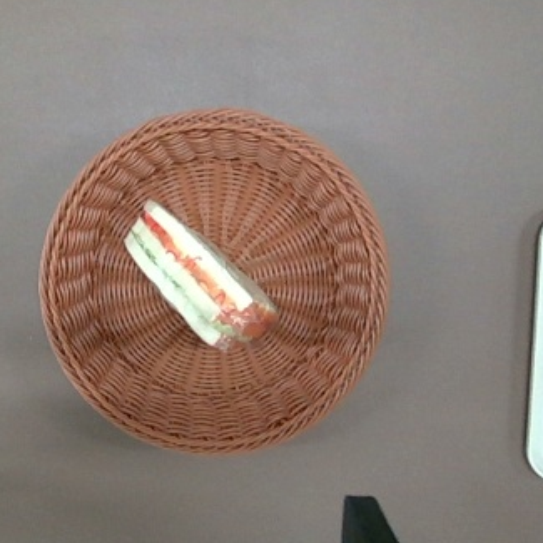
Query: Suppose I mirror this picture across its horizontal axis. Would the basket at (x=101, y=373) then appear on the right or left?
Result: Left
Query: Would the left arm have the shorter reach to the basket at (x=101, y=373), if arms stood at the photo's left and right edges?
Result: Yes
